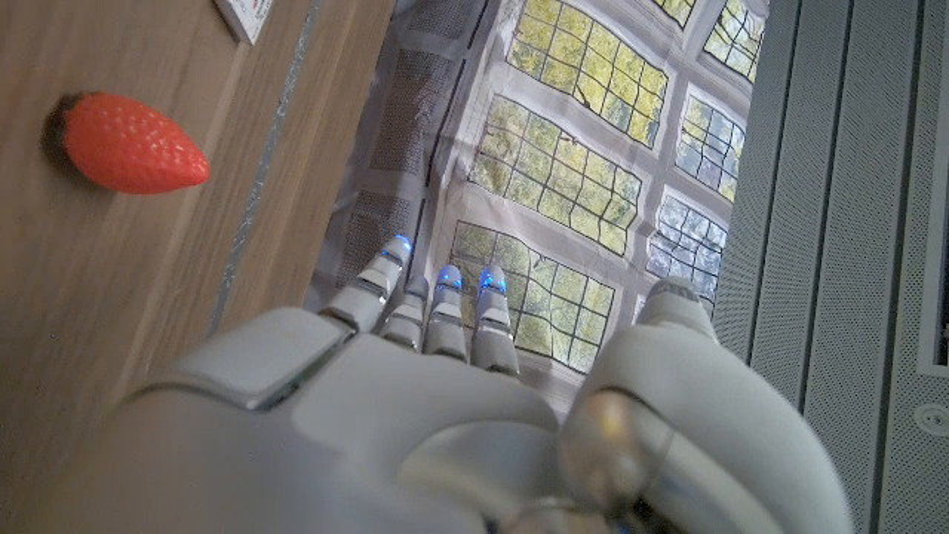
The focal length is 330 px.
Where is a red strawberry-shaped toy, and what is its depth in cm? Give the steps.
Pixel: (132, 144)
Edge pixels: (107, 189), (148, 106)
Apparent size = √((148 − 107)² + (189 − 106)²) = 93 px
Physical size ≈ 4.1 cm
Distance = focal length × physical size ÷ apparent size = 330 × 4.1 ÷ 93 = 14.5 cm
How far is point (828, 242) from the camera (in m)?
1.157
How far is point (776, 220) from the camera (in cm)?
133.9
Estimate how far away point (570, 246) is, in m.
0.617
